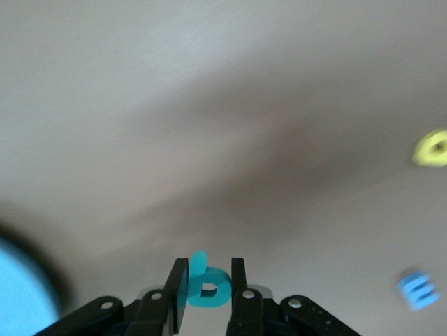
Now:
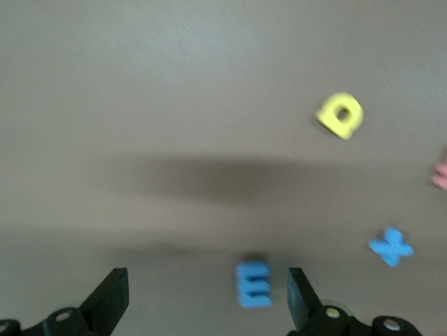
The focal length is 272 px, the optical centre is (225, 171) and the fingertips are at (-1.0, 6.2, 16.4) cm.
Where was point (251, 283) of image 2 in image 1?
[415, 292]
